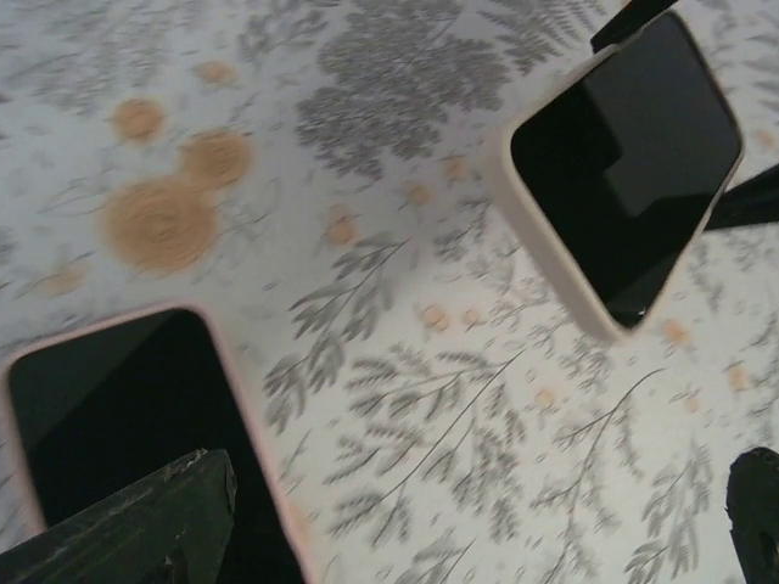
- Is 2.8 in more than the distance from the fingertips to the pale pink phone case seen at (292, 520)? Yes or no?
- no
